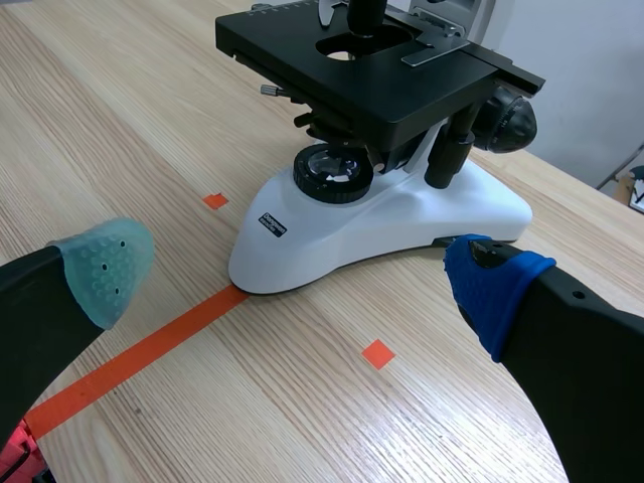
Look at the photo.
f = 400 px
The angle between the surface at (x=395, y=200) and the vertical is 64°.
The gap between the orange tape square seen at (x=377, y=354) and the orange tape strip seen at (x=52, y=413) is 4.0 in.
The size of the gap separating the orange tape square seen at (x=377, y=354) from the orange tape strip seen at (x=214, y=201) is 7.6 in.
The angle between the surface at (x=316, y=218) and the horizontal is 29°.
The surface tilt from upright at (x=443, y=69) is 87°.
